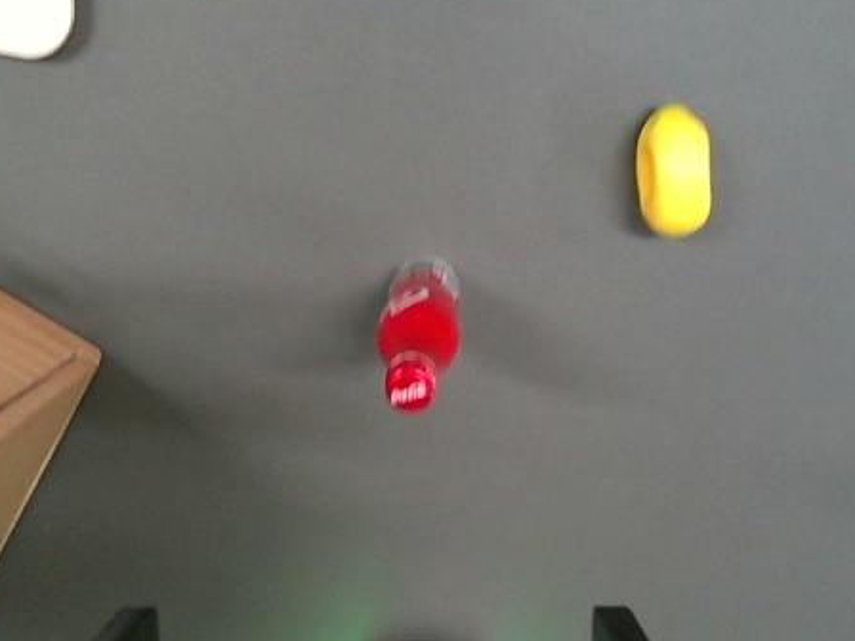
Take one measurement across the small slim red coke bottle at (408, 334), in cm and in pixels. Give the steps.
True size ≈ 5.0 cm
Edges: (378, 334), (458, 334)
Size in pixels = 458 − 378 = 80 px
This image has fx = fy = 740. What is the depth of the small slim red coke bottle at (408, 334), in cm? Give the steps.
Distance from the camera = focal length × true size ÷ size in pixels = 740 × 5.0 ÷ 80 = 46.2 cm
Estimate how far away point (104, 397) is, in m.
0.605
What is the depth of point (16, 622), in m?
0.700
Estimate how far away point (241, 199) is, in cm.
53.9
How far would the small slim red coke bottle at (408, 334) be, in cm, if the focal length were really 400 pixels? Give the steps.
Distance from the camera = focal length × true size ÷ size in pixels = 400 × 5.0 ÷ 80 = 25.0 cm
